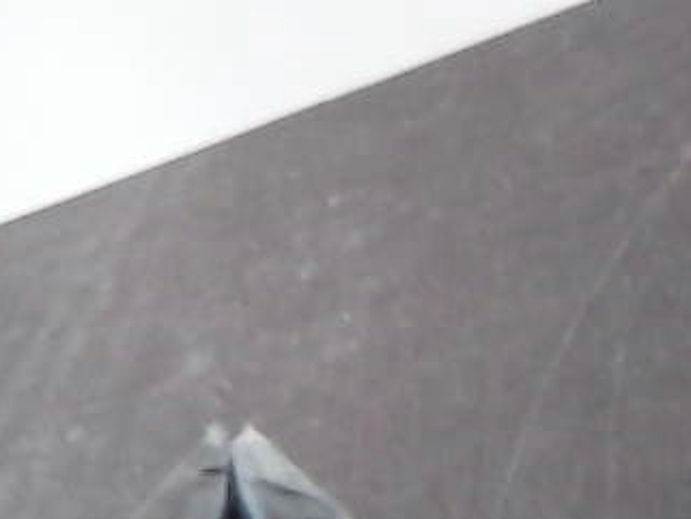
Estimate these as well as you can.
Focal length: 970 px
sensor-to-pixel [177, 97] distance: 800 mm
sensor-to-pixel [442, 313] distance: 481 mm
sensor-to-pixel [601, 5] distance: 756 mm
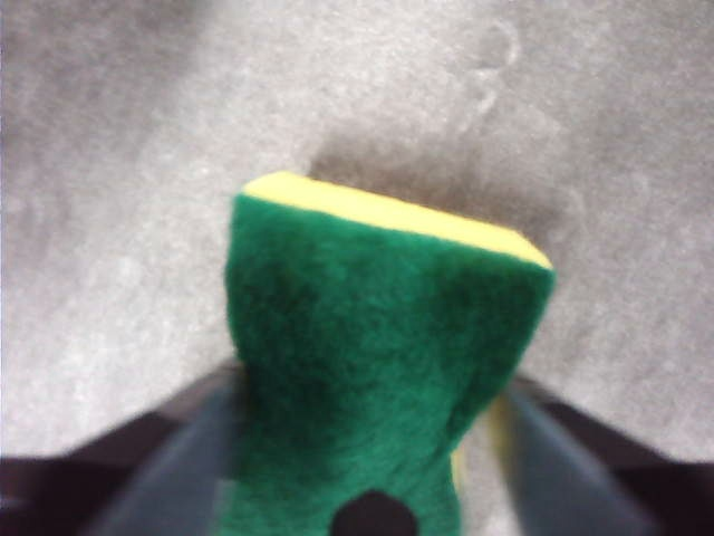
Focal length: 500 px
sensor-to-pixel [696, 149] distance: 128 mm
sensor-to-pixel [32, 450] distance: 159 mm
sensor-to-pixel [136, 66] distance: 140 mm
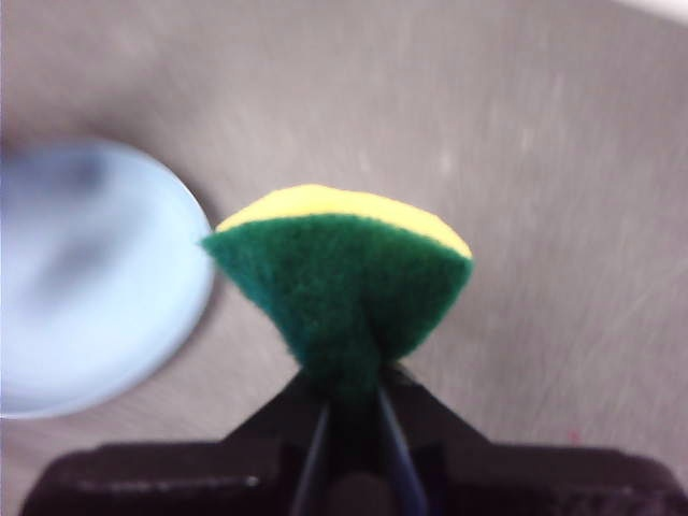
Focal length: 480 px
sensor-to-pixel [272, 26] distance: 482 mm
sensor-to-pixel [307, 36] distance: 483 mm
sensor-to-pixel [531, 226] distance: 421 mm
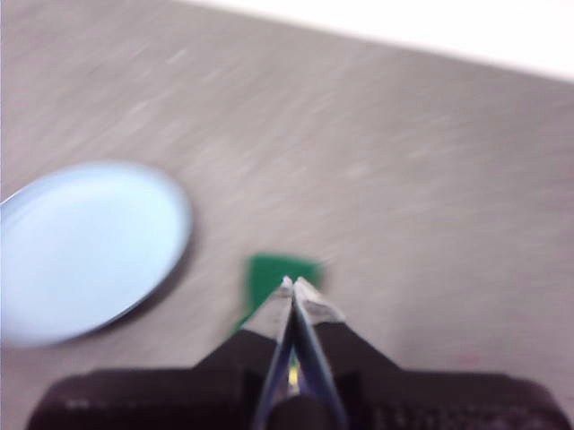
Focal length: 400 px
sensor-to-pixel [95, 303] distance: 365 mm
sensor-to-pixel [419, 135] distance: 552 mm
sensor-to-pixel [473, 97] distance: 616 mm
